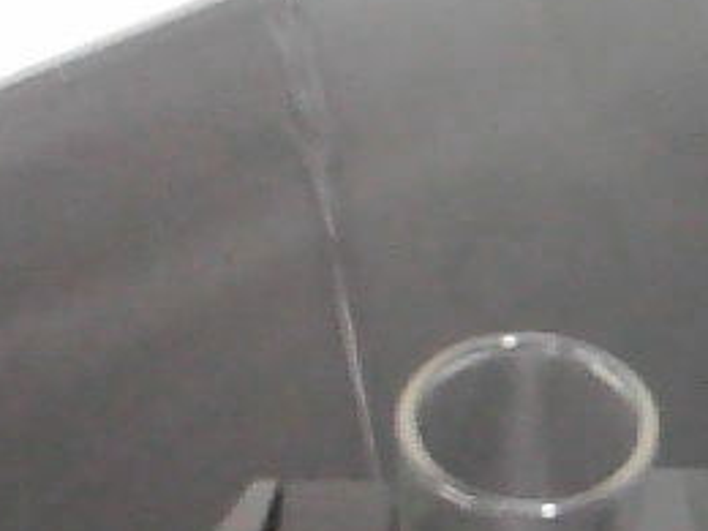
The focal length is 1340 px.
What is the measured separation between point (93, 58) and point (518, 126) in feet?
0.76

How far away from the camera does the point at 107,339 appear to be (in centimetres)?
47.3

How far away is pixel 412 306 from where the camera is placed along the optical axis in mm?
422

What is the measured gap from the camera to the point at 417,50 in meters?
0.53

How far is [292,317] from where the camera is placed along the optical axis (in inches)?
17.39

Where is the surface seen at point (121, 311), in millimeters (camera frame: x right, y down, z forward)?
(-80, 16, 482)

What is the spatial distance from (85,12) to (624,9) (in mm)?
243

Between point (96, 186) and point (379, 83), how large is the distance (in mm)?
121

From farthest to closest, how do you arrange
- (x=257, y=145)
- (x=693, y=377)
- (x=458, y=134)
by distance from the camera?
(x=257, y=145), (x=458, y=134), (x=693, y=377)

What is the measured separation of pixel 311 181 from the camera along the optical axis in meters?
0.49

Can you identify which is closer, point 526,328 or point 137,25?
point 526,328

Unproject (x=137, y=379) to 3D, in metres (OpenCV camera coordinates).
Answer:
(-0.069, 0.037, 0.450)

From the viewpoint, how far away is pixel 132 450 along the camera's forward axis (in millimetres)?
426

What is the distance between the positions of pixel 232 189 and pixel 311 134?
0.119 ft

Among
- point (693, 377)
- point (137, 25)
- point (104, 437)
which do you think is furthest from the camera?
point (137, 25)

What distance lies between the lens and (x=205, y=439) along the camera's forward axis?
1.369 ft

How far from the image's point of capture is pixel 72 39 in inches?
24.03

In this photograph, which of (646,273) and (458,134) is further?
(458,134)

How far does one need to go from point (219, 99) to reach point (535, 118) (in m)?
0.15

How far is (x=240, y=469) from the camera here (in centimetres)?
40.1

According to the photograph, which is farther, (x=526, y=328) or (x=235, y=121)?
(x=235, y=121)

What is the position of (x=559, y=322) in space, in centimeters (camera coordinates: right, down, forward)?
(6.1, 1.7, 39.1)
